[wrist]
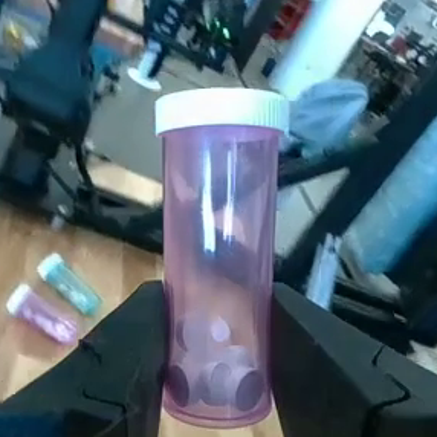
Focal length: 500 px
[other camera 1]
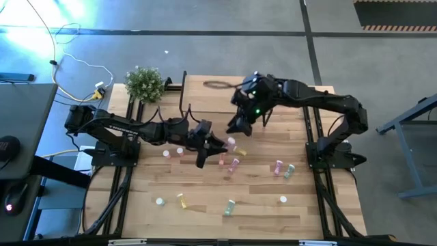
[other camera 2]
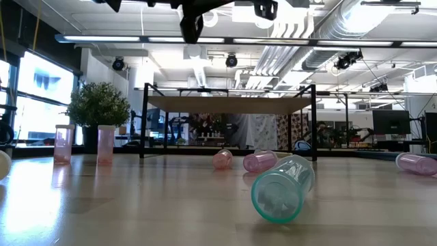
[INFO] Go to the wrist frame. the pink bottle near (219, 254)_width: 0.8 inches.
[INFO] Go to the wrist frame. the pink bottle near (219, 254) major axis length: 2.5 inches.
